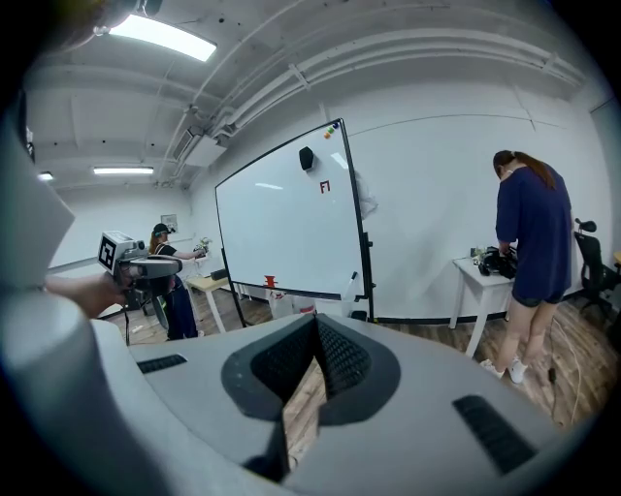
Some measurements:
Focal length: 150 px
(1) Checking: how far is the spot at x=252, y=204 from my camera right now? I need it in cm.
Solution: 95.1 centimeters.
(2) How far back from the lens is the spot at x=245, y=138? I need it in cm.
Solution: 209.9 centimeters.
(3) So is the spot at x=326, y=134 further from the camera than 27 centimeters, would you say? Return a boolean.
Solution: True
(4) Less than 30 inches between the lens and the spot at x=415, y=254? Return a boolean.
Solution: False
